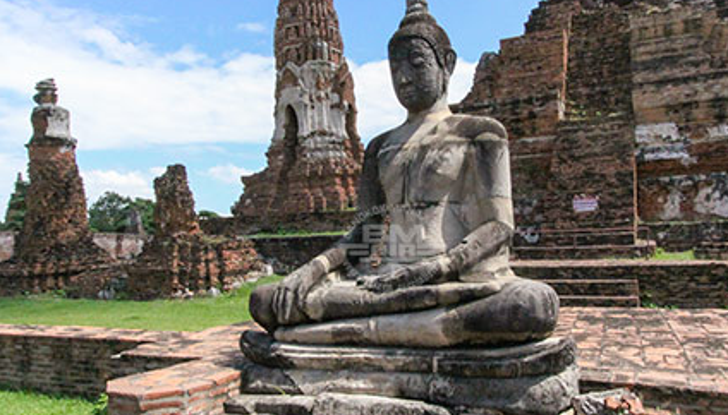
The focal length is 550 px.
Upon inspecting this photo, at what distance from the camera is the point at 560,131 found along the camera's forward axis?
11.0 metres

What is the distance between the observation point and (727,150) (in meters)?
11.7

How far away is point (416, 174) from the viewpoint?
3.62 meters

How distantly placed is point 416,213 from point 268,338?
4.10ft

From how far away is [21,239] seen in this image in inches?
582

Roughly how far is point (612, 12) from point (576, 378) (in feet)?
59.3

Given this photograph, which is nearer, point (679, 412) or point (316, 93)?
point (679, 412)

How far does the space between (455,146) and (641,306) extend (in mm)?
4903

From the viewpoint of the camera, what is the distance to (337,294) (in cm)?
331

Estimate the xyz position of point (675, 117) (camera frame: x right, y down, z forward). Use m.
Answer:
(7.47, -2.14, 13.04)

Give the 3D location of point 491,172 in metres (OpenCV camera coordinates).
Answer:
(0.82, -0.22, 3.50)

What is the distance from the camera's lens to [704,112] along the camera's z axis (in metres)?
12.7

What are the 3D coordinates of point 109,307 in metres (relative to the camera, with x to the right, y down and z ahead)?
(-4.75, 1.90, 10.47)

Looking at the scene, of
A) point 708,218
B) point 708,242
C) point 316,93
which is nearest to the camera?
point 708,242

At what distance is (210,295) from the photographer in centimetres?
1176

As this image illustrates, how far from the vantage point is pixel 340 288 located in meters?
3.36

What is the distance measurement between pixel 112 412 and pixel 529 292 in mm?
2378

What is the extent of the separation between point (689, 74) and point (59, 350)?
1477 cm

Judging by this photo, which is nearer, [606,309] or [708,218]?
[606,309]

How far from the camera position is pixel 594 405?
8.80 ft

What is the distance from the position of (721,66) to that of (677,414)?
1574cm

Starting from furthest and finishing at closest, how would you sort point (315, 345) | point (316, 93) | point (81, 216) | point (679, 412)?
point (316, 93)
point (81, 216)
point (315, 345)
point (679, 412)

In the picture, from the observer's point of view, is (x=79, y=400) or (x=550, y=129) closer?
(x=79, y=400)
